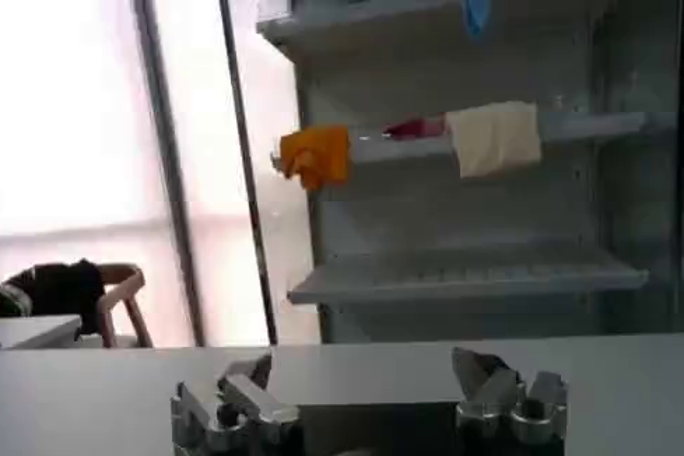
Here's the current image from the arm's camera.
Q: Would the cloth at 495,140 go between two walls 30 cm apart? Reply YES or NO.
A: YES
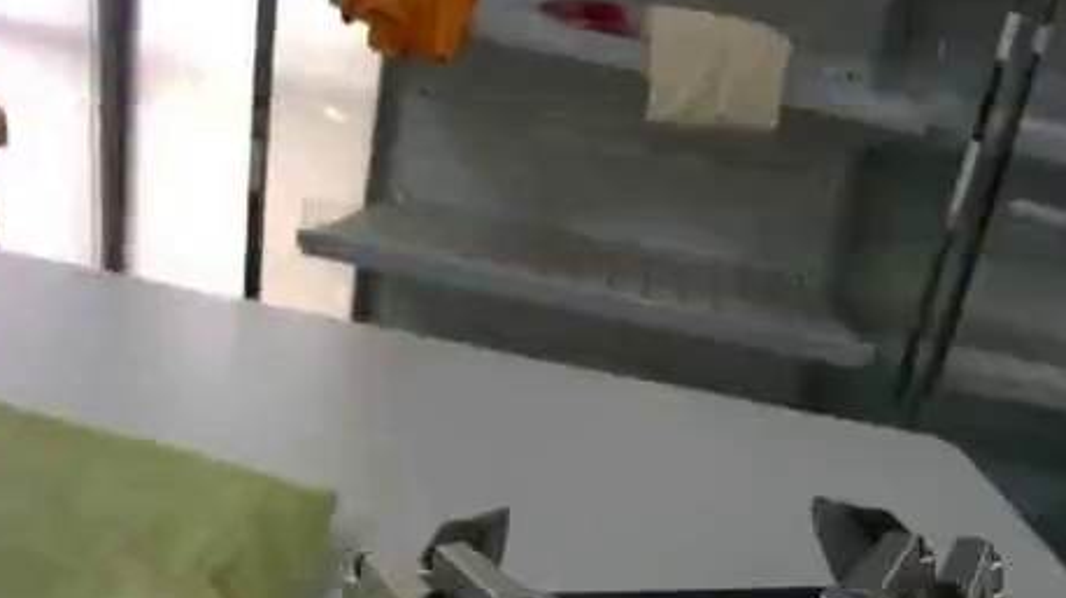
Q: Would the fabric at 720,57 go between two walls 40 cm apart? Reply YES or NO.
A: YES
